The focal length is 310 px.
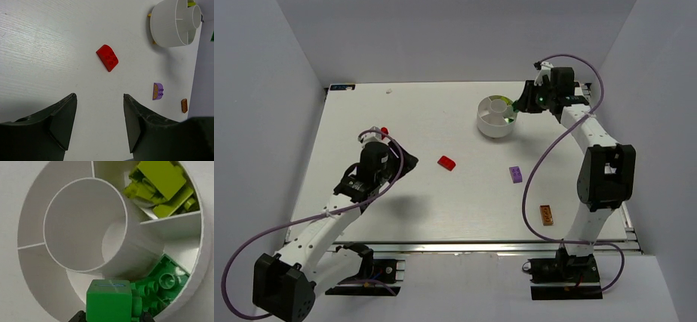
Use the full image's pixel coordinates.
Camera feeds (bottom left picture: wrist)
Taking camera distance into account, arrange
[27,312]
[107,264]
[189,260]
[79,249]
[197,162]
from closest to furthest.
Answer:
[107,264], [79,249], [189,260], [197,162], [27,312]

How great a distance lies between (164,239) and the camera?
0.26m

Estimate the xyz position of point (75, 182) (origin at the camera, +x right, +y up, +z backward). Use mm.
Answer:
(-21, 38, -212)

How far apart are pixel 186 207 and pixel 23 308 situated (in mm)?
225

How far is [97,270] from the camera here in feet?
0.66

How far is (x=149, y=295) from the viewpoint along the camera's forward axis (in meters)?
0.22

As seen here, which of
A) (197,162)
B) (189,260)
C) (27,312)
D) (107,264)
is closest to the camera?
(107,264)

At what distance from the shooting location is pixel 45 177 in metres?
0.26

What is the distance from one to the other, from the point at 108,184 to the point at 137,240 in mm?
41

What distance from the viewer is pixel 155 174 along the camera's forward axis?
8.55 inches

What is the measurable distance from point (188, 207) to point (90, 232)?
8.3 cm

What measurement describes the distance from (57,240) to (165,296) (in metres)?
0.09

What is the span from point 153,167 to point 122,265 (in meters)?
0.07

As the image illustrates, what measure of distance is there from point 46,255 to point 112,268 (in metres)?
0.09

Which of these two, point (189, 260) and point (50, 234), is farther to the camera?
point (189, 260)

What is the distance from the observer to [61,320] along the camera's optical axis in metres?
0.23

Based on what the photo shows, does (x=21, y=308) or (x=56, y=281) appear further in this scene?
(x=21, y=308)

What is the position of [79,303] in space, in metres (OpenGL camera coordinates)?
(-0.026, -0.059, -0.289)

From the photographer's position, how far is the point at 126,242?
7.71 inches

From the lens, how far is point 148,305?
222mm

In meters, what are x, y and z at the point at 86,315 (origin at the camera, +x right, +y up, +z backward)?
(-0.009, -0.031, -0.130)

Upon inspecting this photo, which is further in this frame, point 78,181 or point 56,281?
point 56,281

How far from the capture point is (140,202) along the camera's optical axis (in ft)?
0.86
